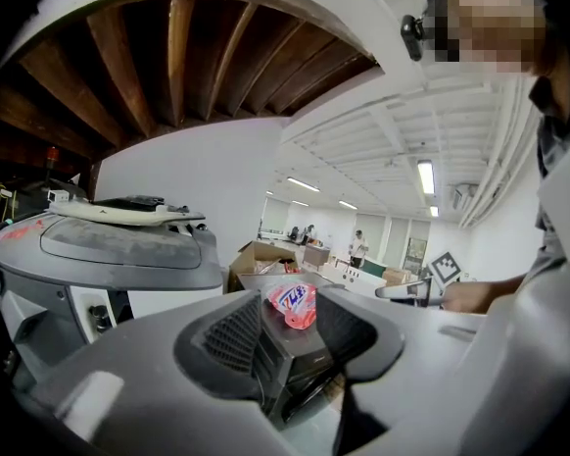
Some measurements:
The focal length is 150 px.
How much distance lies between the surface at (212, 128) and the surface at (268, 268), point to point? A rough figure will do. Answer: roughly 1.4 m
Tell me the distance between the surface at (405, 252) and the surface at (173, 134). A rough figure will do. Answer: Straight line: 6.7 m.
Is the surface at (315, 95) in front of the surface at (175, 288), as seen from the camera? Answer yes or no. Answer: no
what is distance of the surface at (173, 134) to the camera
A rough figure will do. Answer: 1.0 m, roughly.
